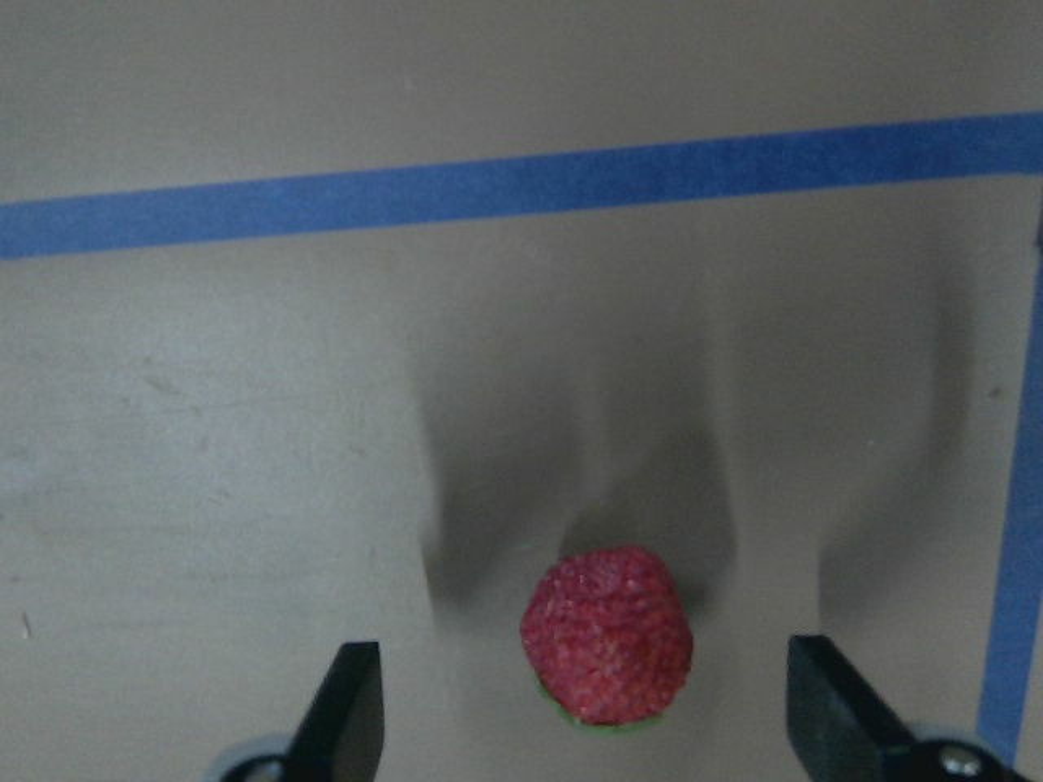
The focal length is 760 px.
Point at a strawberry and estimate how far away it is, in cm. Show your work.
Position in the image: (607, 636)
Edge pixels: (578, 554), (634, 720)
Span in the image = sqrt((634 - 578)^2 + (720 - 554)^2) = 175 px
True span: about 3.1 cm
Distance = focal length * true span / span in the image = 760 * 3.1 / 175 = 13.5 cm
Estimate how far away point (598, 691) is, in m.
0.133
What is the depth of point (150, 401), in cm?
15.1
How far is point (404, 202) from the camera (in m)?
0.137
